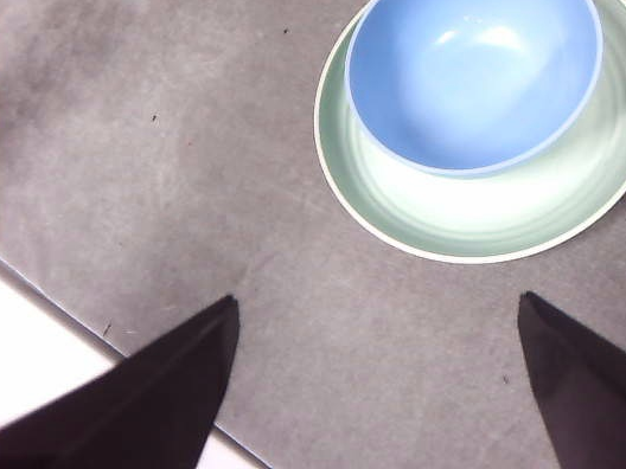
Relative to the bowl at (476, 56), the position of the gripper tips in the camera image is lower.
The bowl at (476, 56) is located 26 cm from the end effector's fingertips.
